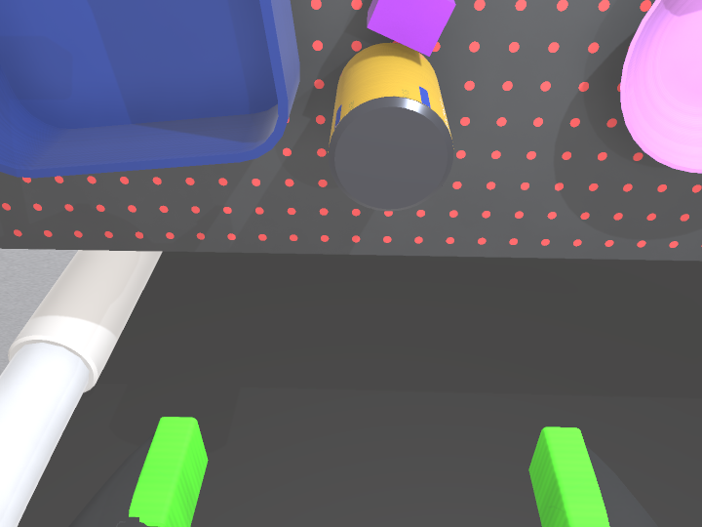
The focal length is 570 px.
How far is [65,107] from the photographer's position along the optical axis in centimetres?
43.5

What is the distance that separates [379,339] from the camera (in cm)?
93.7

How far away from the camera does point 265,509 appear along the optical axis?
0.701m

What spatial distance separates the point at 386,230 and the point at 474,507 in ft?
1.335

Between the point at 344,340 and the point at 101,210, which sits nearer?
the point at 101,210

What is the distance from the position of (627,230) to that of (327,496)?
474mm

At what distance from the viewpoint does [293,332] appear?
95.0 centimetres

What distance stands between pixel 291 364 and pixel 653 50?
0.659 meters

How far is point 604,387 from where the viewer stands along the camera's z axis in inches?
33.60

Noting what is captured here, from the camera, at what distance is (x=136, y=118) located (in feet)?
1.437

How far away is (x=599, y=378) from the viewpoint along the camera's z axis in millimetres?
869

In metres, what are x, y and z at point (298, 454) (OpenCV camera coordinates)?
(-0.070, 0.255, 0.764)

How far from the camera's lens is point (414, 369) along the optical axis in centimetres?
88.4

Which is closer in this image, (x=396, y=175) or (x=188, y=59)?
(x=396, y=175)

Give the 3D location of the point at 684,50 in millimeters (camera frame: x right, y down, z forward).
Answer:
(230, -147, 393)

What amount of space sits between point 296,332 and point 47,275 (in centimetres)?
113.9

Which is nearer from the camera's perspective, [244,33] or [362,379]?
[244,33]
